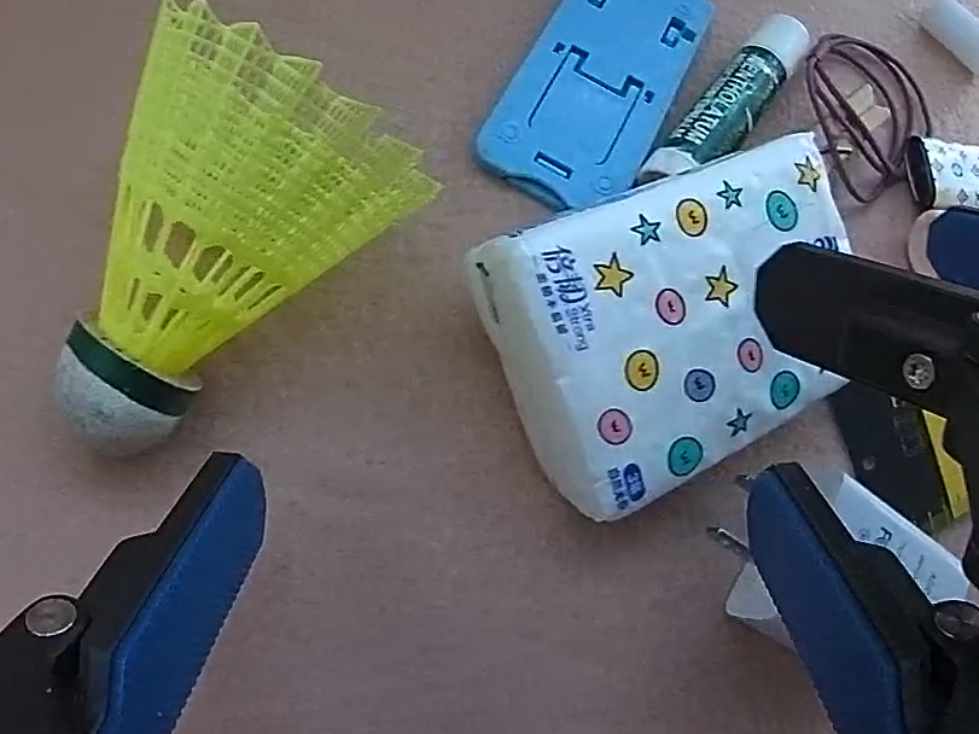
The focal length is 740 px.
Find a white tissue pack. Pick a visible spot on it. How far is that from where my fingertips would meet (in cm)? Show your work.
Where the fingertips would meet: pixel (505, 455), depth ≈ 13.1 cm
White tissue pack: pixel (639, 361), depth ≈ 12.7 cm
Ahead = object depth − fingertip depth = 12.7 − 13.1 = -0.4 cm
Right of the fingertips ≈ 2.3 cm
Down from the fingertips ≈ -1.7 cm
Straight-line distance = √(ahead² + right² + down²) = √((-0.4)² + 2.3² + (-1.7)²) = 2.9 cm
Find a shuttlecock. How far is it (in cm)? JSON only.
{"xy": [257, 175], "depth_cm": 11.6}
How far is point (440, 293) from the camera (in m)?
0.158
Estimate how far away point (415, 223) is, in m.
0.163
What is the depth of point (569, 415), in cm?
12.5
